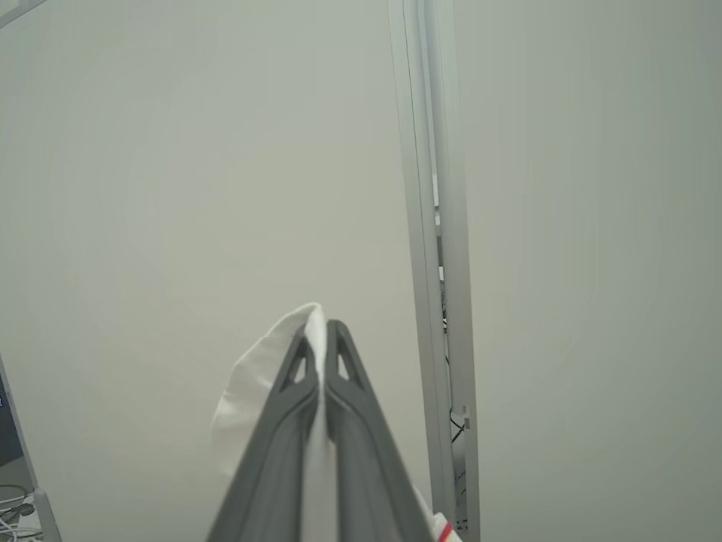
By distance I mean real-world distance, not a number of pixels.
[request] Straight-line distance, pixel column 331, row 184 to pixel column 602, row 368?
[reply] 35.9cm or so.
[request] Pixel column 331, row 184: more than 82cm from the lens or not? Yes or no?
[reply] no
[request] Give me the range from the camera to pixel column 486, row 37.
[reply] I'd say 39.0cm.
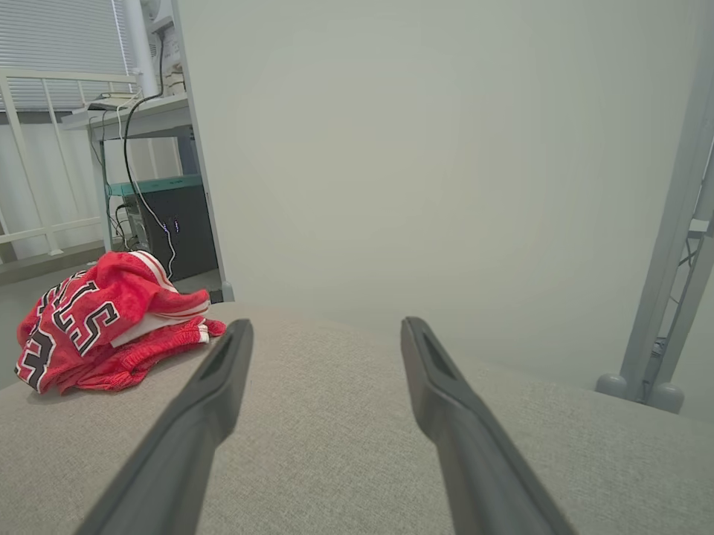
[request] Straight-line distance, pixel column 305, row 86 to pixel column 413, row 207?
[reply] 33.0cm or so.
[request] Pixel column 209, row 96: more than 40cm from the lens or not? Yes or no?
[reply] yes
[request] Give me the range from the camera to pixel column 323, row 225.
[reply] I'd say 82.0cm.
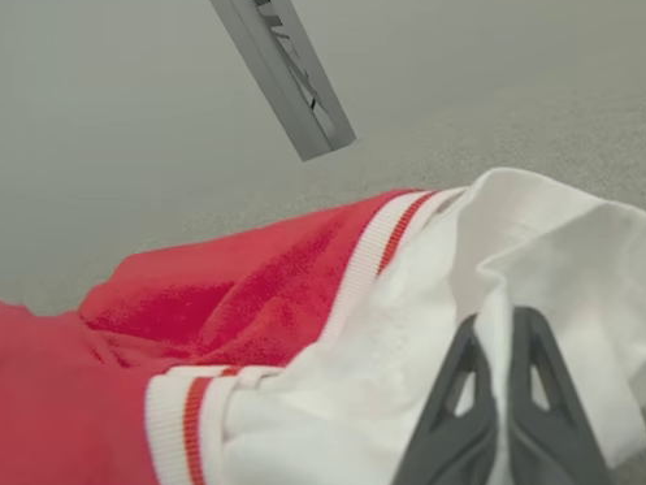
[request] Straight-line distance, pixel column 615, row 277 to pixel column 167, row 174?
[reply] 70.8cm or so.
[request] Pixel column 586, row 47: more than 100cm from the lens or not? Yes or no?
[reply] no
[request] Give me the range from the camera to pixel column 138, row 481.
[reply] I'd say 13.5cm.
